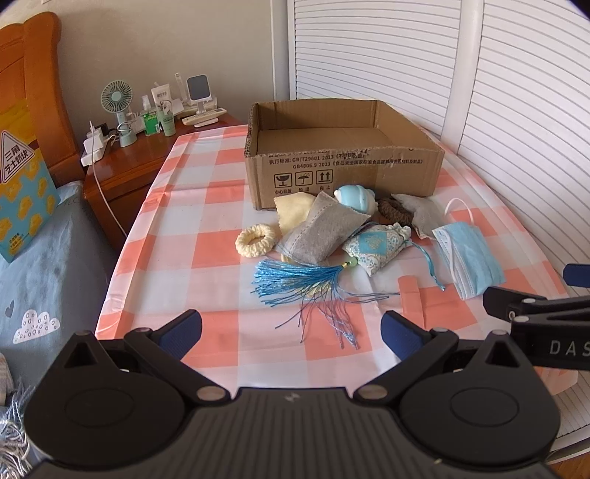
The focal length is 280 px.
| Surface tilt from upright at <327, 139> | 88° |
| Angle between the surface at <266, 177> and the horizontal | 89° |
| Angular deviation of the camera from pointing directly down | 45° |
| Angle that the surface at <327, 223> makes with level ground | 16° |
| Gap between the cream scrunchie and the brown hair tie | 12.4 cm |
